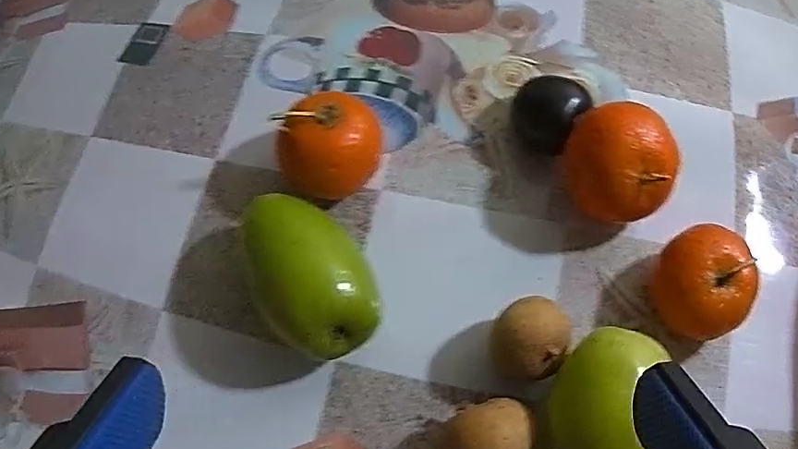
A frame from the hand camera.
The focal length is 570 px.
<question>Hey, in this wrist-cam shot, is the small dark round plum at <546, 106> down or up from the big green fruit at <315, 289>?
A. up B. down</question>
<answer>A.</answer>
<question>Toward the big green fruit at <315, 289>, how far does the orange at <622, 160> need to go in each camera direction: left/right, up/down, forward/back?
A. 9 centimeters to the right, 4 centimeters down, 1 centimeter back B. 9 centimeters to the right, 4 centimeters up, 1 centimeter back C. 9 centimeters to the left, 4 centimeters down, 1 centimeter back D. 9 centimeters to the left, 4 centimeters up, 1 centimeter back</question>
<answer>C.</answer>
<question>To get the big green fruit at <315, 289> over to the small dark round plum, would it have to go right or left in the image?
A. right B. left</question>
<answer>A.</answer>
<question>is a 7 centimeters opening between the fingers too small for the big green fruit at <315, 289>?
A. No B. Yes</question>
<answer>A.</answer>
